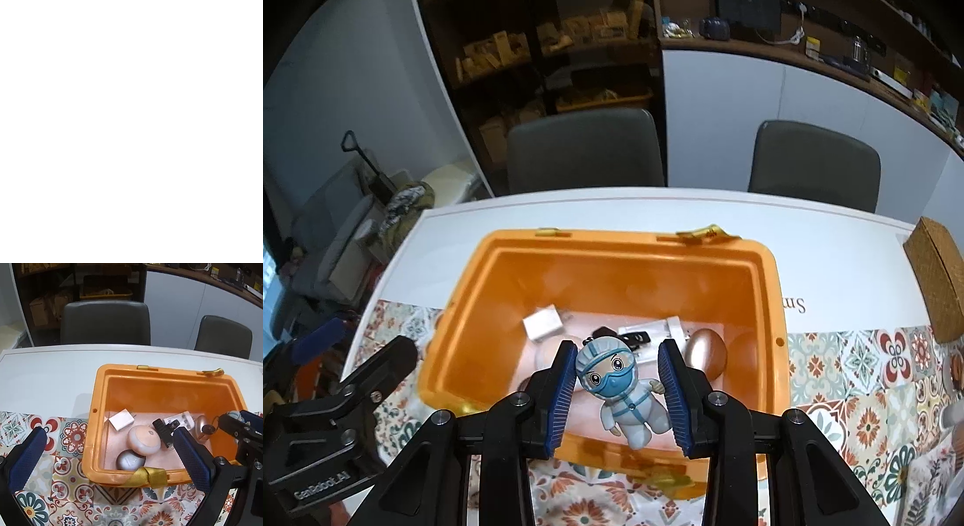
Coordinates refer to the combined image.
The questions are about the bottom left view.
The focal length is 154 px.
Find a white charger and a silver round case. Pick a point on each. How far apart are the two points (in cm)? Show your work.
White charger: at (120, 419), depth: about 32.7 cm
Silver round case: at (130, 460), depth: about 26.6 cm
Difference across the image: about 7.1 cm
Depth difference = 32.7 - 26.6 = 6.1 cm
Distance = sqrt(difference across the image^2 + depth difference^2) = sqrt(7.1^2 + 6.1^2) = 9.4 cm
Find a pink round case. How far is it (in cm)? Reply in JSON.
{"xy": [143, 440], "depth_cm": 27.2}
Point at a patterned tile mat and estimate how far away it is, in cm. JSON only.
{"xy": [71, 509], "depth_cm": 22.9}
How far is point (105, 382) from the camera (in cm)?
26.6
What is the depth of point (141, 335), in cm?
62.9
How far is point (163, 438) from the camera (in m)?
0.288
